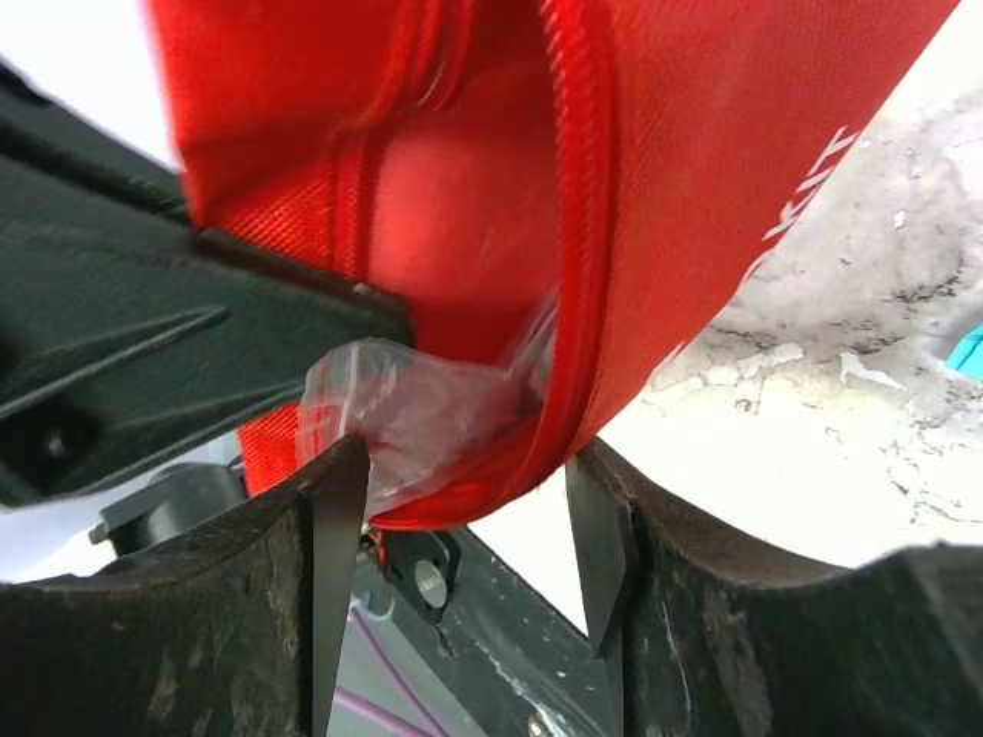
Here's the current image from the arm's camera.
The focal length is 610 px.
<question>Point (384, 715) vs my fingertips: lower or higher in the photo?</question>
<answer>lower</answer>
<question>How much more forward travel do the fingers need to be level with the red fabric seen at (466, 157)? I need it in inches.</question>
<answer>around 0.7 inches</answer>
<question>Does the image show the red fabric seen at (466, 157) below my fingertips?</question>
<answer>no</answer>
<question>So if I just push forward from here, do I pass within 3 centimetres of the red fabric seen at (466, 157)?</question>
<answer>no</answer>
